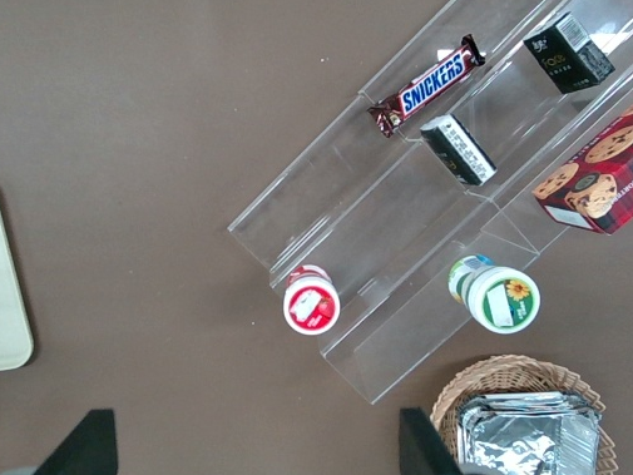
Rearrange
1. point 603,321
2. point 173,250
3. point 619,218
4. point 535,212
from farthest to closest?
point 603,321 → point 173,250 → point 535,212 → point 619,218

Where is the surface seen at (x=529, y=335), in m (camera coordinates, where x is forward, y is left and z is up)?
(0.667, -0.278, -0.128)

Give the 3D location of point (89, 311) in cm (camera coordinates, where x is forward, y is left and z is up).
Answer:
(62.9, 29.3, -9.6)

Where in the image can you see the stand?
(448, 196)

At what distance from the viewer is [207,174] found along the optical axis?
611 millimetres

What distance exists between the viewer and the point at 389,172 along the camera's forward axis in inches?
24.37

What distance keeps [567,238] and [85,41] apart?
25.05 inches

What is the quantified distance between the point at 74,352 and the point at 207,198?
10.58 inches

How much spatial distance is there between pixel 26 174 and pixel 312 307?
409 mm

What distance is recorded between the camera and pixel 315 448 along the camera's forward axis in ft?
2.202

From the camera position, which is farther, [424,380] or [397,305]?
[424,380]

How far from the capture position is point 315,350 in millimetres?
651

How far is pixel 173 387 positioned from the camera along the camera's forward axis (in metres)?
0.649

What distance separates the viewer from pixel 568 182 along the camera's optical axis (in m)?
0.446

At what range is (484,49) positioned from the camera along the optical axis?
1.952ft

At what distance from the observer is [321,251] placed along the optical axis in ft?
2.059

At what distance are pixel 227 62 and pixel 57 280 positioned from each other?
0.347 meters

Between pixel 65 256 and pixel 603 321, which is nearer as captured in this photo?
pixel 65 256
